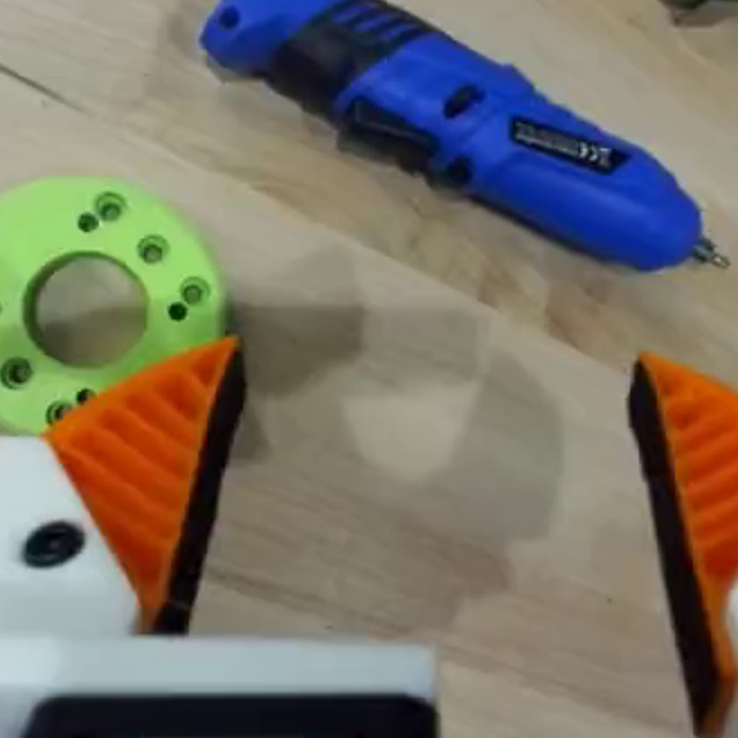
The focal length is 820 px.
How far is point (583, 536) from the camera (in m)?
0.35
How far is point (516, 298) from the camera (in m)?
0.34
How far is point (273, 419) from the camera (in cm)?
30.4
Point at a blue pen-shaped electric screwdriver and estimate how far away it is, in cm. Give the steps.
Position in the image: (412, 95)
Endpoints: (446, 183), (507, 65)
Apparent size = √((507 - 446)² + (183 - 65)²) = 133 px
Actual size ≈ 4.7 cm
Distance = focal length · actual size / apparent size = 820 · 4.7 / 133 = 29.0 cm
